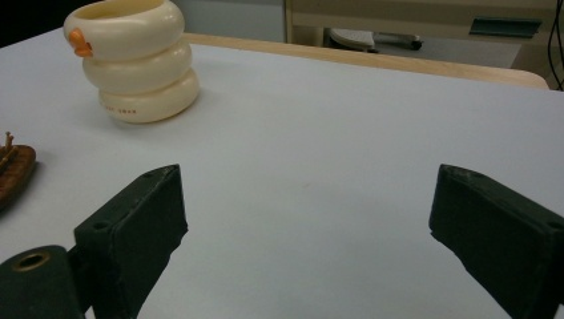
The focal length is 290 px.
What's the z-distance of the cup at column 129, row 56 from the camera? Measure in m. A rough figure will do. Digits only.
0.24
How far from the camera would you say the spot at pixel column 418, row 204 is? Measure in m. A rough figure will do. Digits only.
0.20
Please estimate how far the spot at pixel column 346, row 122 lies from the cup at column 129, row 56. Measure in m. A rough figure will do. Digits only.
0.20
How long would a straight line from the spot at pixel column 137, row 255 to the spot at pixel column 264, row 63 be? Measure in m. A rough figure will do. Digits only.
0.36
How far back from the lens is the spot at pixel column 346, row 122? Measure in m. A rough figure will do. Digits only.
0.28
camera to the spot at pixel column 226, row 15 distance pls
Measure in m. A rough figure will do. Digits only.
1.50
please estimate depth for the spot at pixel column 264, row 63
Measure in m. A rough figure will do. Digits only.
0.39
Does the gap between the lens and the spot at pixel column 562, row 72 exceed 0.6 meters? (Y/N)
Y
